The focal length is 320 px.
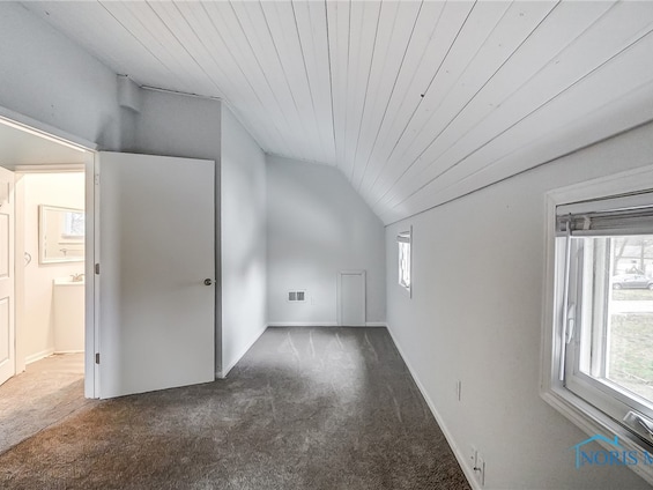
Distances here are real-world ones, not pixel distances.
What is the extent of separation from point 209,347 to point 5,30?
2439 mm

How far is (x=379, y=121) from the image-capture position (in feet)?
6.14

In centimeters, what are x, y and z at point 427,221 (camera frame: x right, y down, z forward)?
(80, -19, 251)

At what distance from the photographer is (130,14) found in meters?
1.72

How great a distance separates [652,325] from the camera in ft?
2.52

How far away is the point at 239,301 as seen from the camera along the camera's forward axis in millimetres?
3453

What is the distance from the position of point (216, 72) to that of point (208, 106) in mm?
676

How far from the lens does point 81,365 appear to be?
3234mm

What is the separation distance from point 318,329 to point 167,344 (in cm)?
222

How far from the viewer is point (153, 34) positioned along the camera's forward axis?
1.88m

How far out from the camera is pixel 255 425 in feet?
7.04

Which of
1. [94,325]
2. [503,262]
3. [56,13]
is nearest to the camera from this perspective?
[503,262]

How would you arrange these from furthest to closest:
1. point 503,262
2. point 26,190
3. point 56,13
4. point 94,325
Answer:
1. point 26,190
2. point 94,325
3. point 56,13
4. point 503,262

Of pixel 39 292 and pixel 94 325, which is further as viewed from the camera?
pixel 39 292

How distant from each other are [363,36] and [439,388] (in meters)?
2.11

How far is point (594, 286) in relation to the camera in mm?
940

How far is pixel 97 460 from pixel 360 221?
3.78m

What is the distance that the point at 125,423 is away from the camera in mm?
2178

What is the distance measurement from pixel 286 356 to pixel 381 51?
3.04 m

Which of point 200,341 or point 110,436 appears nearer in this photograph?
point 110,436

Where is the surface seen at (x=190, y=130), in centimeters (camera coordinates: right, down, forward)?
(-123, -104, 288)

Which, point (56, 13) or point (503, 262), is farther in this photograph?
point (56, 13)

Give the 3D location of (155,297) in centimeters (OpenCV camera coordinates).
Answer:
(-142, 44, 265)
